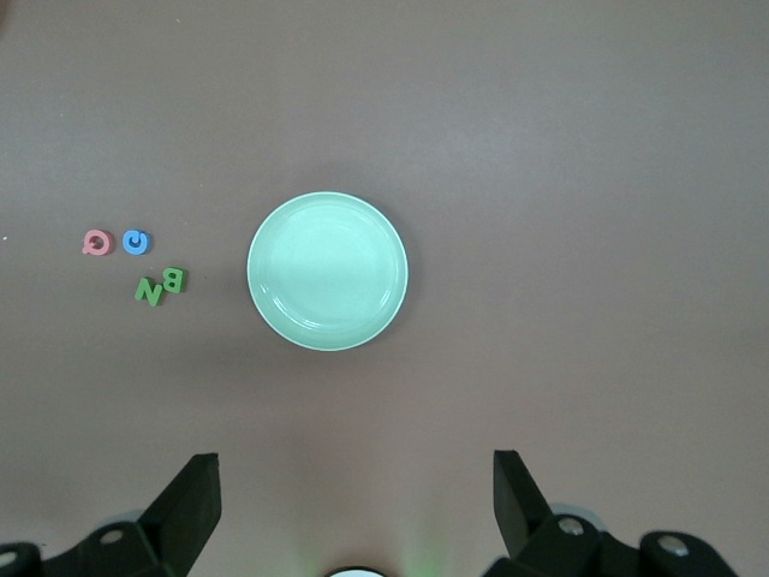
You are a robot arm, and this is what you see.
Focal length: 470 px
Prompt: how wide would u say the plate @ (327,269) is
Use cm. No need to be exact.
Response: Around 20cm, I'd say.

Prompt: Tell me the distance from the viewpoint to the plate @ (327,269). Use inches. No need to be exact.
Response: That's 23in.

